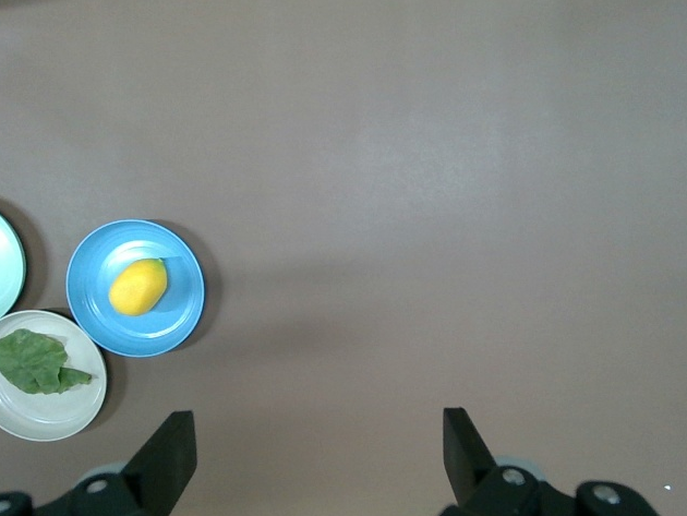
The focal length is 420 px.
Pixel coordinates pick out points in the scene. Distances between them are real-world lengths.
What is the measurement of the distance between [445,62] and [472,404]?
475mm

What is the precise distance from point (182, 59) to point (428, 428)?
62.2cm

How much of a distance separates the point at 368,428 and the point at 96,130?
573 millimetres

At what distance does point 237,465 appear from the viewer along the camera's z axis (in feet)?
2.039

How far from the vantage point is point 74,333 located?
0.602m

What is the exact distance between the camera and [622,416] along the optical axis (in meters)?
0.591

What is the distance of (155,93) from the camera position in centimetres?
58.6

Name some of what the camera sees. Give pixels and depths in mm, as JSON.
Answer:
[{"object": "lemon", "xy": [139, 287], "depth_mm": 545}, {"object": "lettuce", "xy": [39, 364], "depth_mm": 599}, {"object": "blue plate", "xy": [97, 316], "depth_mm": 600}]

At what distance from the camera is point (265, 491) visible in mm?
622

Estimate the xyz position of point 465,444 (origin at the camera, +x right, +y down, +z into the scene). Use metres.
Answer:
(0.036, 0.055, 0.123)

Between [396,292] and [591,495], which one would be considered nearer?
[591,495]

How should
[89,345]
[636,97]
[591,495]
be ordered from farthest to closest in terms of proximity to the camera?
[89,345]
[636,97]
[591,495]

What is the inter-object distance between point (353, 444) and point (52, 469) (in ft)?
1.497

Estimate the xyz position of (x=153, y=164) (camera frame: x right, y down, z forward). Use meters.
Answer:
(-0.267, -0.132, 0.594)

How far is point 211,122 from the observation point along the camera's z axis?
58.5cm

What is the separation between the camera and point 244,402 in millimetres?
614

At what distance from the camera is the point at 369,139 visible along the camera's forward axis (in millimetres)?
577

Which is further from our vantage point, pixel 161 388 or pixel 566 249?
pixel 161 388
